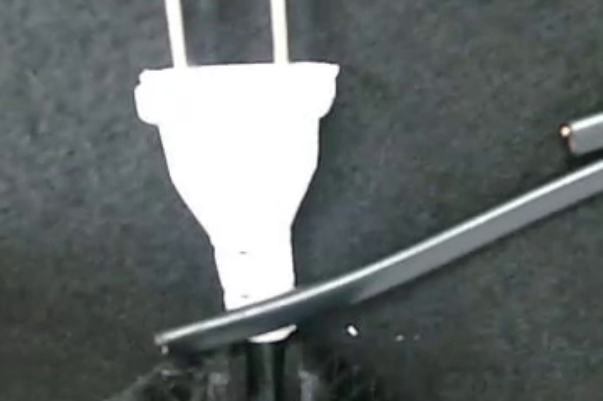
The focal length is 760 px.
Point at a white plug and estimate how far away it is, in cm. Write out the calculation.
Position in the image: (239, 123)
Endpoints: (136, 105), (319, 141)
Apparent span = sqrt((319 - 136)^2 + (141 - 105)^2) = 187 px
Physical span ≈ 2.5 cm
Depth = focal length * physical span / apparent span = 760 * 2.5 / 187 = 10.2 cm
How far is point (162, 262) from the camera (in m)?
0.114
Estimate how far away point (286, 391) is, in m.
0.119
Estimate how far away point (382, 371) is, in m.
0.118
